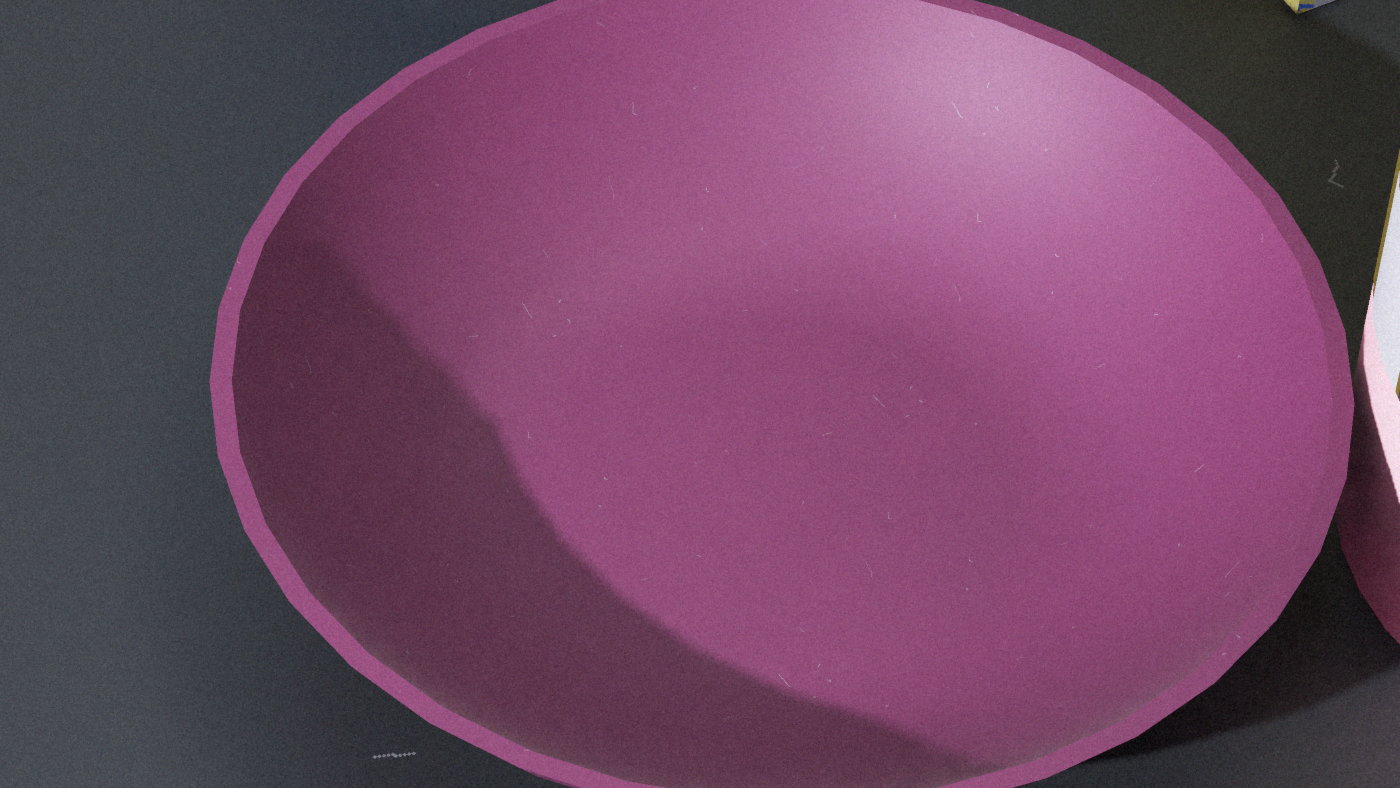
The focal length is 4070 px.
1. So how far away from us is pixel (x=64, y=98) in this picture?
About 0.636 m
2. Based on this photo, what's the distance between pixel (x=64, y=98) and the bowl located at (x=782, y=394)?
About 0.129 m
3. Range to pixel (x=1291, y=331)?
About 0.568 m
